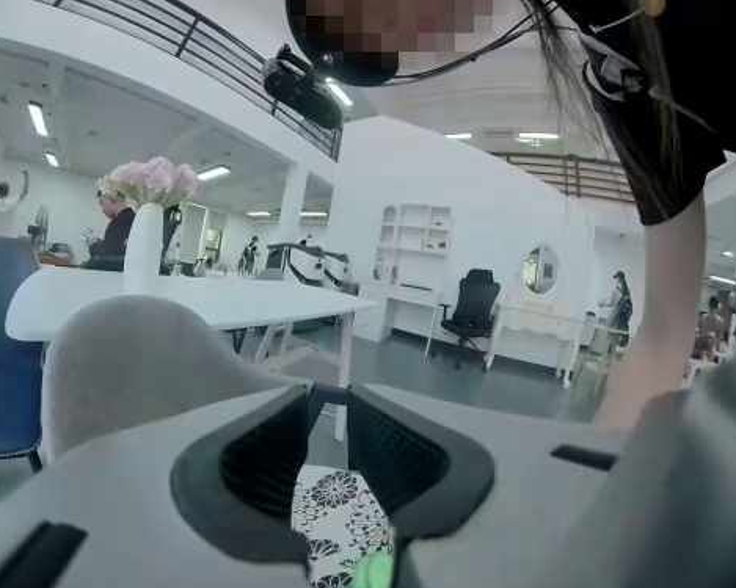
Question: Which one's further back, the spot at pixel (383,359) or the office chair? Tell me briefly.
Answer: The more distant is the office chair.

